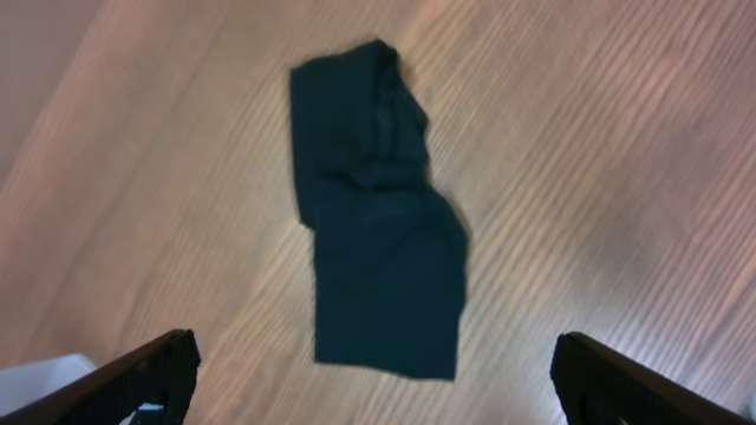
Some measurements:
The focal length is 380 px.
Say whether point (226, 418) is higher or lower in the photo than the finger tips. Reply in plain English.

In the photo, point (226, 418) appears lower than the finger tips.

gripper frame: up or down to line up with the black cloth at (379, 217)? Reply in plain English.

In the tool frame, pointing straight at the black cloth at (379, 217) requires the gripper to move down.

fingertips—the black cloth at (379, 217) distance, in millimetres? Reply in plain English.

Distance from the claw tips to the black cloth at (379, 217) is estimated at 296 millimetres.

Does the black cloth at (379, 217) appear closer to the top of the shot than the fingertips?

Yes.

